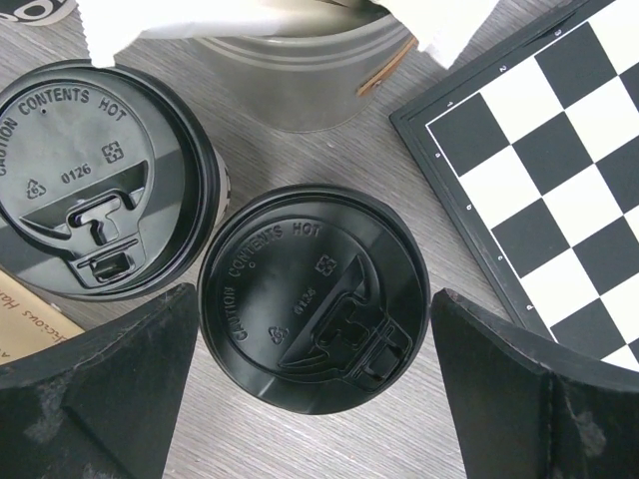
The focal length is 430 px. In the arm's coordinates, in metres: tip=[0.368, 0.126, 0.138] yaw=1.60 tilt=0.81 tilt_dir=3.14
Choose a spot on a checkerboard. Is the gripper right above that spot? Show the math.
Checkerboard: pixel (623, 150)
Where the gripper would land: (313, 297)
Offset right in the picture ≈ 0.182 m
Offset up in the picture ≈ 0.067 m
Picture right, in the arm's axes = (cos(yaw), sin(yaw)) = (cos(1.60), sin(1.60)) = (-0.029, 1.000)
Picture up, in the arm's axes = (-sin(yaw), cos(yaw)) = (-1.000, -0.029)
Move = offset right · picture right + offset up · picture up = 0.182 · (-0.029, 1.000) + 0.067 · (-1.000, -0.029) = (-0.072, 0.180) m
New position = tip + move = (0.368, 0.126) + (-0.072, 0.180) = (0.296, 0.306) m
Distance to move = √((-0.072)² + 0.180²) = 0.194 m
Lined up (within 0.02 m)? 0.194 ≥ 0.02, so no
